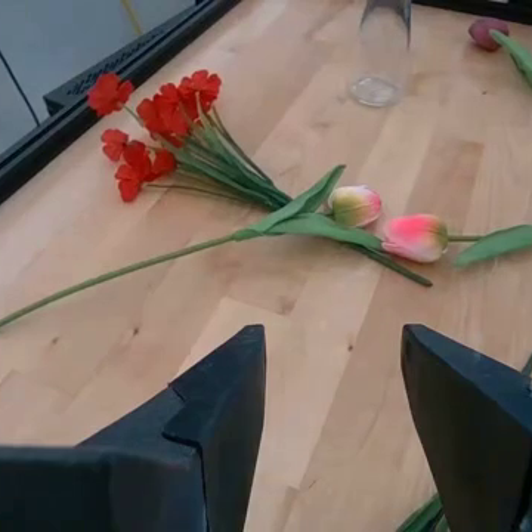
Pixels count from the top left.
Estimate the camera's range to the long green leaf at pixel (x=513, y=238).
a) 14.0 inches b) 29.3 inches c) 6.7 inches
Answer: a
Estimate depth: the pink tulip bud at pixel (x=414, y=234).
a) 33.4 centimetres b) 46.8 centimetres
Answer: a
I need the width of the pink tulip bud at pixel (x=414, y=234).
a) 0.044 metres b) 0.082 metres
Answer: a
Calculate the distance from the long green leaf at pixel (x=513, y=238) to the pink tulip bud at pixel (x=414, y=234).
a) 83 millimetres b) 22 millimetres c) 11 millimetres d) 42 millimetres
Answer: a
